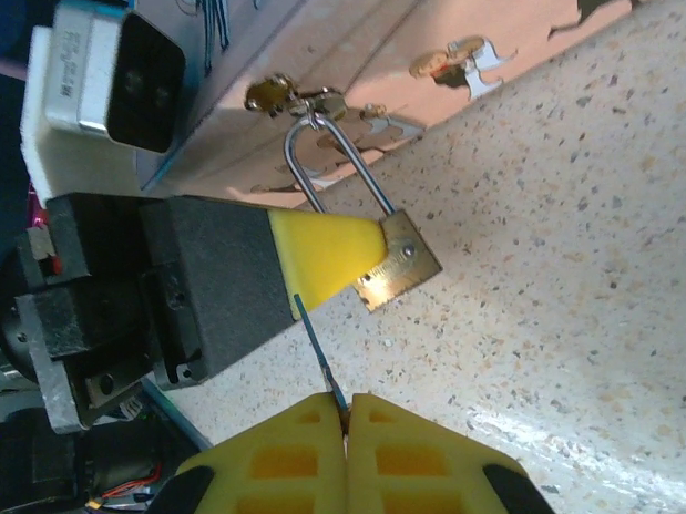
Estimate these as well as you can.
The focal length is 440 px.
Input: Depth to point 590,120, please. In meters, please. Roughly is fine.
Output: 0.14 meters.
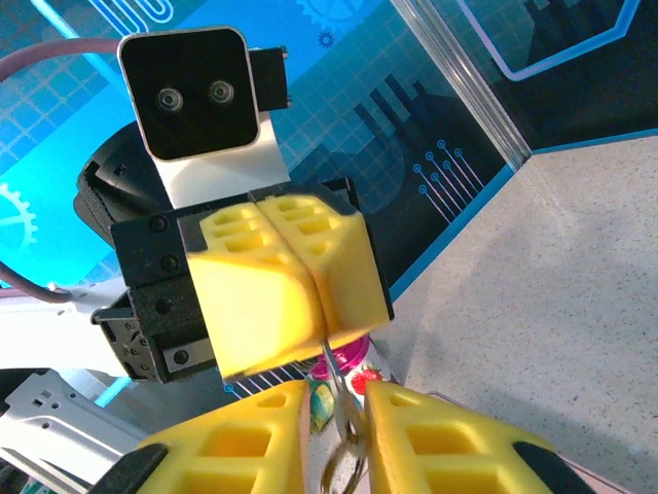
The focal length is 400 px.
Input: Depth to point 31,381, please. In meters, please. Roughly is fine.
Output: 0.38 meters.
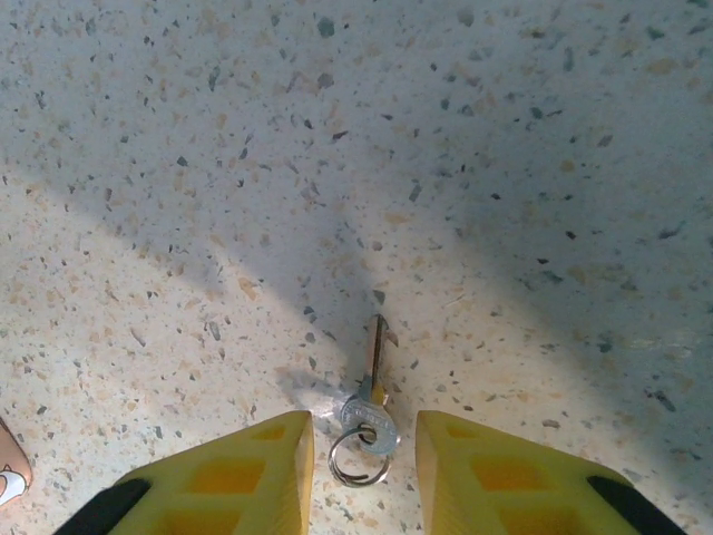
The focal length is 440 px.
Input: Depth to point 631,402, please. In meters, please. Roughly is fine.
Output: 0.09 meters.
